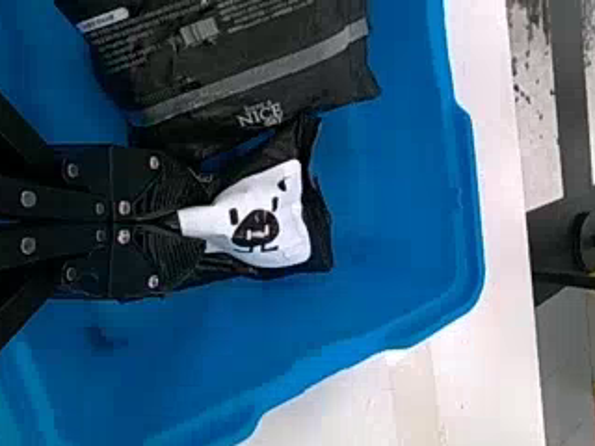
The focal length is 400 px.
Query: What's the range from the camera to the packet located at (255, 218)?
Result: I'd estimate 18.5 cm.
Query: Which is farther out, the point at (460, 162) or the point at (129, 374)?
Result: the point at (460, 162)
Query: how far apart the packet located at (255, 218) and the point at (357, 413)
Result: Around 19.0 cm, point to point.
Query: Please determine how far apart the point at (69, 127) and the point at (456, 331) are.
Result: About 31.8 cm.
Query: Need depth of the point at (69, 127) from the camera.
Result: Somewhere near 19.4 cm.
